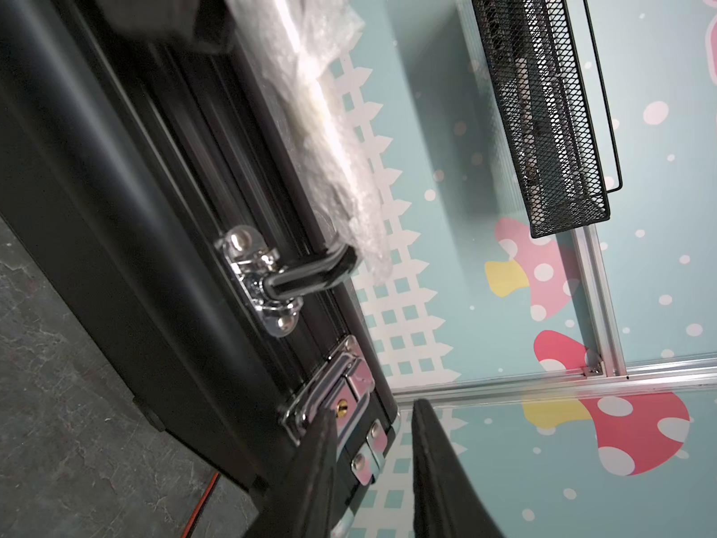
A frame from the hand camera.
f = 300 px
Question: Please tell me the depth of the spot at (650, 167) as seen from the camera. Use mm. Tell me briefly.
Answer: The spot at (650, 167) appears at a camera distance of 460mm.

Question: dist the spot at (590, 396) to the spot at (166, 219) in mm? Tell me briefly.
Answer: From the spot at (590, 396) to the spot at (166, 219) it is 705mm.

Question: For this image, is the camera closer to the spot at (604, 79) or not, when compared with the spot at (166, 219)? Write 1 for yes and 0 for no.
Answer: 0

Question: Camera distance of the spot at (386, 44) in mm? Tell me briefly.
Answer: From where the picture was taken, the spot at (386, 44) is about 534mm away.

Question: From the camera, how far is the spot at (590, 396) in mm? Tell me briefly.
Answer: The spot at (590, 396) has a depth from the camera of 545mm.

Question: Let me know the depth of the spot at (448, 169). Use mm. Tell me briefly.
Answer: The z-distance from the camera to the spot at (448, 169) is 561mm.

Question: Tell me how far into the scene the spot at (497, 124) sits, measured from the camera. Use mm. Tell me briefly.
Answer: The estimated depth of the spot at (497, 124) from the camera is 515mm.

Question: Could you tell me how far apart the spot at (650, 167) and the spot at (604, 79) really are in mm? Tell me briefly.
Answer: A straight line from the spot at (650, 167) to the spot at (604, 79) would be 150mm long.

